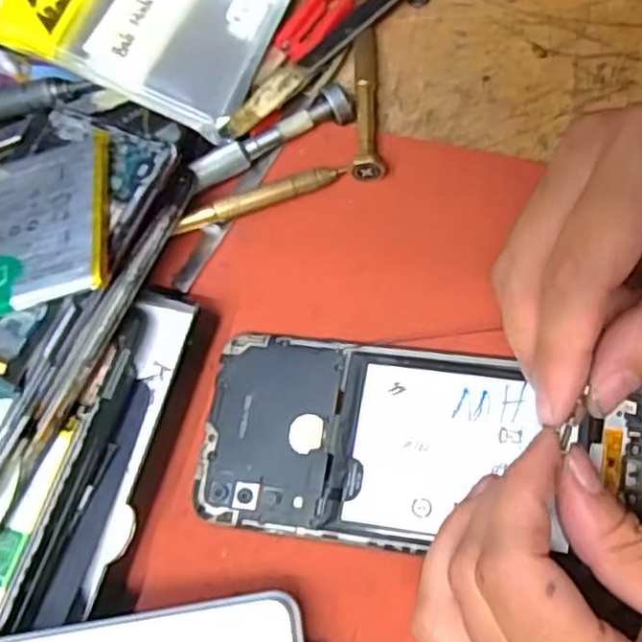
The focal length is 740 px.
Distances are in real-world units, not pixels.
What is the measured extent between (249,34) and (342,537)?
0.22 m

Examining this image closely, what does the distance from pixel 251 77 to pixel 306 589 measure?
0.705 feet

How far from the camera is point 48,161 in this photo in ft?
0.98

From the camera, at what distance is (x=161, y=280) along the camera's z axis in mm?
317

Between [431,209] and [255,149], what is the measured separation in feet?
0.25

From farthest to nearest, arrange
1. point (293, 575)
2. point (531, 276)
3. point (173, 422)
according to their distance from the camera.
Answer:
1. point (173, 422)
2. point (293, 575)
3. point (531, 276)

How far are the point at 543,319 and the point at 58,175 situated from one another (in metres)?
0.19

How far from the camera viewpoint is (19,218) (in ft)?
0.96

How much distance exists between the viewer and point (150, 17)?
0.33 metres

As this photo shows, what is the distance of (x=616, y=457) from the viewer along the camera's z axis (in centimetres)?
24.7

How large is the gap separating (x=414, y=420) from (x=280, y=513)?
0.06m

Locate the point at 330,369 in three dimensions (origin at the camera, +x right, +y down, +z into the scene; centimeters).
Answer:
(0.4, 1.8, 28.0)

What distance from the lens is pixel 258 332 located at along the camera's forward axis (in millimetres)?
300

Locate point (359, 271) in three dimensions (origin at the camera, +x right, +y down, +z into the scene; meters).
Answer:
(0.017, -0.020, 0.300)

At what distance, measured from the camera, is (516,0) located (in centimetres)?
31.9

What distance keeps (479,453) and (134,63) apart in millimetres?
215

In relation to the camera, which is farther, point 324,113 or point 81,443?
point 324,113

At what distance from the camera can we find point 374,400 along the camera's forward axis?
27.2 centimetres

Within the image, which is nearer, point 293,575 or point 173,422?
point 293,575

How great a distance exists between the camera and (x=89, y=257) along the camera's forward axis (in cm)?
27.5

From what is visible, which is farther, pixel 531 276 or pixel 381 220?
pixel 381 220

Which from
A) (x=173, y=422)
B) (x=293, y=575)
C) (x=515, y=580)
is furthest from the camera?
(x=173, y=422)

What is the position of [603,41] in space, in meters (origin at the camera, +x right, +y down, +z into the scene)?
(0.120, -0.119, 0.303)
